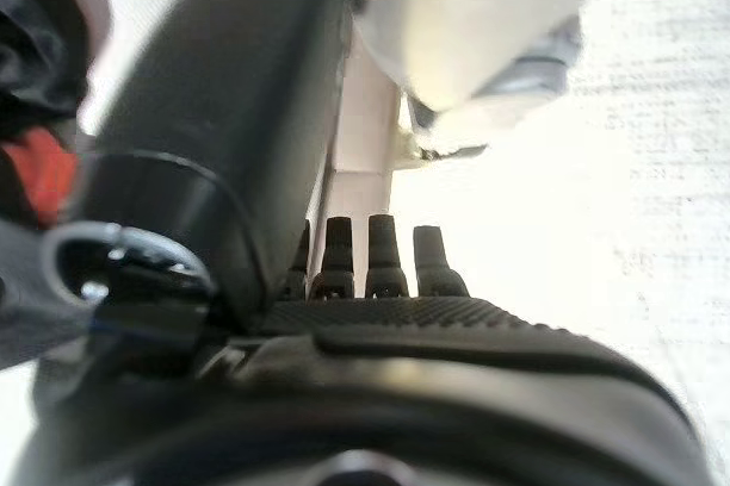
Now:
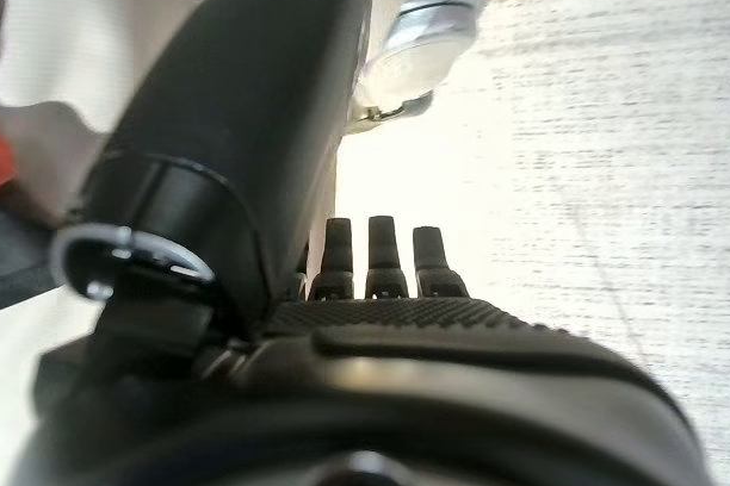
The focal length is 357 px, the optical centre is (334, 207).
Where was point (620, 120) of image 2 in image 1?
[690, 167]
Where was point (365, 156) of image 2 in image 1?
[413, 193]
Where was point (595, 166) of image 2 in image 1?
[664, 213]
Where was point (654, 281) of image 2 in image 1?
[727, 339]
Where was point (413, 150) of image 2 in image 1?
[465, 189]
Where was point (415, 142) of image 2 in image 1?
[468, 181]
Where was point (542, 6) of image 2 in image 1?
[605, 50]
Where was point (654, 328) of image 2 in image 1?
[726, 389]
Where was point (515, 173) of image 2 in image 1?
[577, 217]
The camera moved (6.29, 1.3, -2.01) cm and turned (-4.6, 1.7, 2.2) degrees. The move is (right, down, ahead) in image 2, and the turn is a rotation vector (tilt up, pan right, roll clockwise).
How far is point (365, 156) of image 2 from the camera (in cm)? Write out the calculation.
Same point in image 1: (413, 193)
Lens distortion: small
Corrected for the turn = (413, 193) rotated by (4.6, -1.7, -2.2) degrees = (401, 161)
Shift in x = 401 - 365 = 36 px
Pixels from centre = 401 - 334 = 67 px
Depth = (focal length * move right - pixels from centre * move ahead) / shift = (357 * 6.29 - 67 * (-2.01)) / 36 = (2245.53 - (-134.67)) / 36 = 2380.2 / 36 = 66.1 cm
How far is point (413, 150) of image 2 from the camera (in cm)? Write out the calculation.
Same point in image 1: (465, 189)
Lens distortion: small
Corrected for the turn = (465, 189) rotated by (4.6, -1.7, -2.2) degrees = (453, 156)
Shift in x = 453 - 413 = 40 px
Pixels from centre = 453 - 334 = 119 px
Depth = (focal length * move right - pixels from centre * move ahead) / shift = (357 * 6.29 - 119 * (-2.01)) / 40 = (2245.53 - (-239.19)) / 40 = 2484.72 / 40 = 62.1 cm
